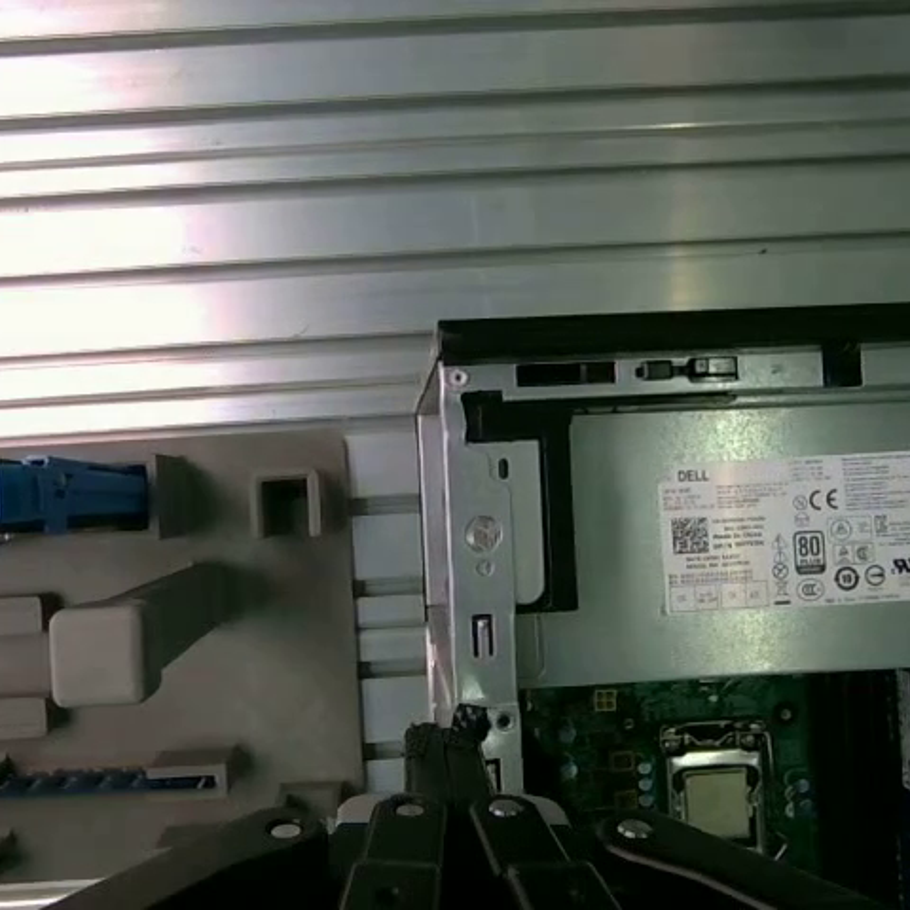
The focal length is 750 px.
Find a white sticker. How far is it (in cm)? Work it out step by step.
Position in the image: (829, 529)
Edge pixels: (792, 459), (799, 605)
Apparent span = sqrt((799 - 792)^2 + (605 - 459)^2) = 146 px
Actual span ≈ 4.1 cm
Distance = focal length * actual span / apparent span = 750 * 4.1 / 146 = 21.1 cm
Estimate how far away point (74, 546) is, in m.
0.356
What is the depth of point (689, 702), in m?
0.349
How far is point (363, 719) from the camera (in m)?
0.362
